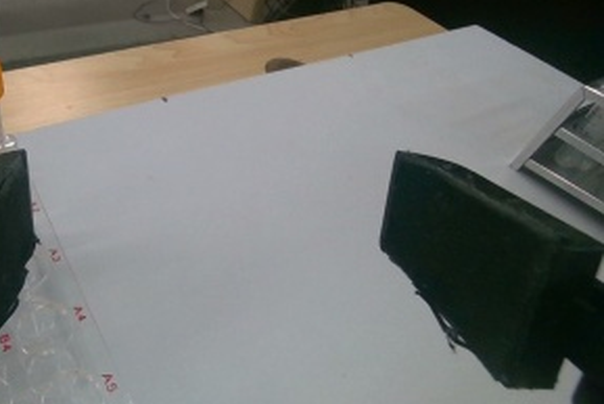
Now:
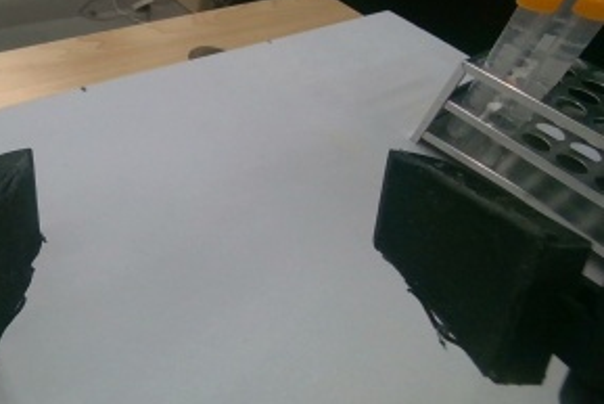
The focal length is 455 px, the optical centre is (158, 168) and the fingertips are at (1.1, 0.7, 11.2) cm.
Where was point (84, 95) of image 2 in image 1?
[165, 105]
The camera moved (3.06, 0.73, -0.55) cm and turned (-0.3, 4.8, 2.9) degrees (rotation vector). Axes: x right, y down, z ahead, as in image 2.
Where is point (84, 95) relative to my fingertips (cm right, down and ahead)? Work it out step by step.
Match in image 1: (165, 105)
Lens distortion: small
With the camera's turn undone = (165, 105) rotated by (0.3, -4.8, -2.9) degrees = (124, 103)
Shift in x = 124 - 84 = 40 px
Pixels from centre = 124 - 158 = -34 px
Depth = (focal length · move right - pixels from centre · move ahead) / shift = (455 · 3.06 - (-34) · (-0.55)) / 40 = (1392.3 - 18.7) / 40 = 1373.6 / 40 = 34.3 cm
Right of the camera = (x - centre x) · depth / focal length = (84 - 158) · 34.3 / 455 = -5.6 cm
Down from the camera = (y - centre y) · depth / focal length = (95 - 168) · 34.3 / 455 = -5.5 cm
From the fingertips = (right, down, depth) - fingertips = (-5.6, -5.5, 34.3) - (1.1, 0.7, 11.2) = (-6.7, -6.2, 23.1) cm
Between the fingers? no
